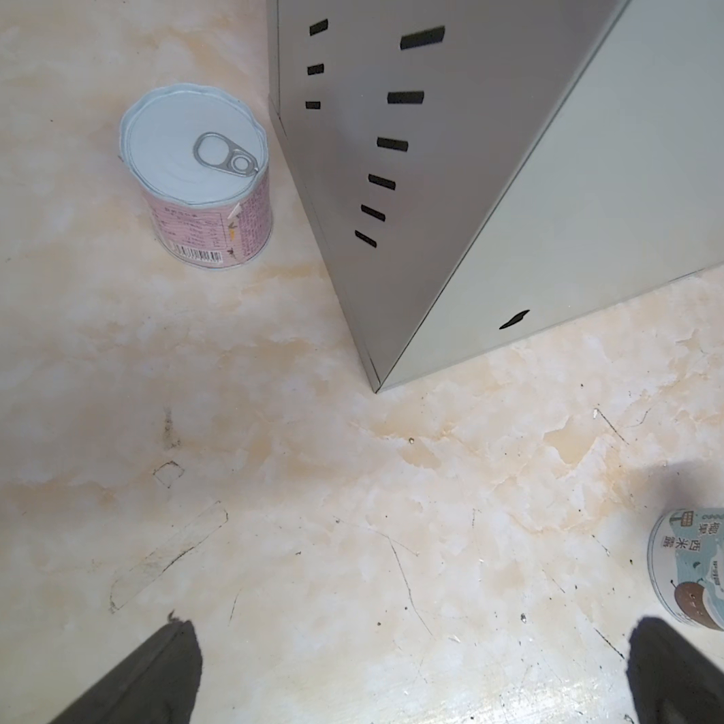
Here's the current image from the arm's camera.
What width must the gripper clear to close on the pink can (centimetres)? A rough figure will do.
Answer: About 7 cm
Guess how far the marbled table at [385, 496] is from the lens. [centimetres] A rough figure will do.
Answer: About 29 cm
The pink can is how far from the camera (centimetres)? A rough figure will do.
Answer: About 24 cm
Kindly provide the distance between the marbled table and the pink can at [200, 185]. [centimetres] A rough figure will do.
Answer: About 19 cm
